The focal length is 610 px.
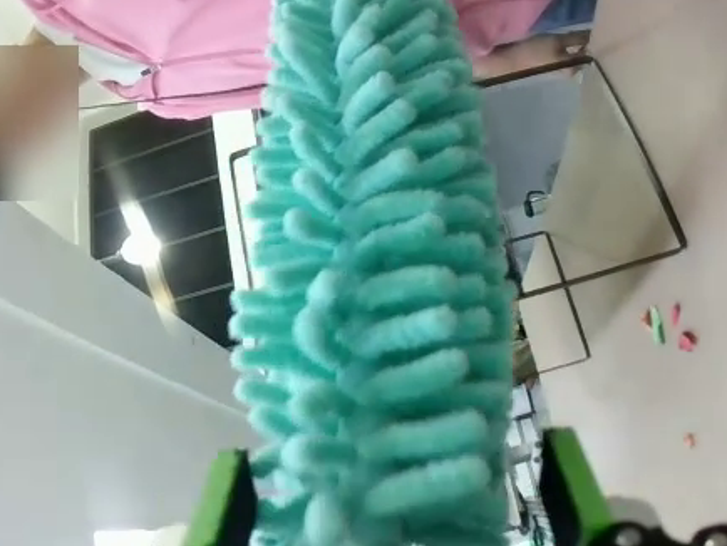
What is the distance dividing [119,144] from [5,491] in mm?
5674

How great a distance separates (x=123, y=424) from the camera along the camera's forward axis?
2.896 meters

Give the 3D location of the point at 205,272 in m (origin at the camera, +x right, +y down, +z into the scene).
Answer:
(-1.648, -0.014, 6.231)

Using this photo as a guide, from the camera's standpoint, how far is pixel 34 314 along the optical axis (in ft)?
7.872

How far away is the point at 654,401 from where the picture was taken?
1.965 ft

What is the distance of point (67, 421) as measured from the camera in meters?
2.444

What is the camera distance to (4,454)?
1960mm

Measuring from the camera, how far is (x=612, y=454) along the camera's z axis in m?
0.785

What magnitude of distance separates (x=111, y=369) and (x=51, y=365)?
530mm

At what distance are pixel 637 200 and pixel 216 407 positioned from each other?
13.269 feet

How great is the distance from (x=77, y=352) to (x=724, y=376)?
110.31 inches

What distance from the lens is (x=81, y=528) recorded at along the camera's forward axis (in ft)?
7.458

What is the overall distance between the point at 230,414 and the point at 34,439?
2311 mm

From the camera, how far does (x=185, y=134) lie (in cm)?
673.8

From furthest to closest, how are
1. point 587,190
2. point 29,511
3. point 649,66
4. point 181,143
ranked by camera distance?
1. point 181,143
2. point 29,511
3. point 587,190
4. point 649,66

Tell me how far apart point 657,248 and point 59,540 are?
244.8cm

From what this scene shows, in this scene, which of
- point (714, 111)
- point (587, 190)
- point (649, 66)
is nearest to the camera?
point (714, 111)

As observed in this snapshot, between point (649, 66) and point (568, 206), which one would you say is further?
point (568, 206)

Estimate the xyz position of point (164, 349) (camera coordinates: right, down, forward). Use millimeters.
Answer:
(-1227, 471, 3629)

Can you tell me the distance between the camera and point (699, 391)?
0.481 m

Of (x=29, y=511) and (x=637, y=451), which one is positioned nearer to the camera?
(x=637, y=451)

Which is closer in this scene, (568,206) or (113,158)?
(568,206)

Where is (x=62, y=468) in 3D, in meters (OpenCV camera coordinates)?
(-1.276, 0.835, 2.300)
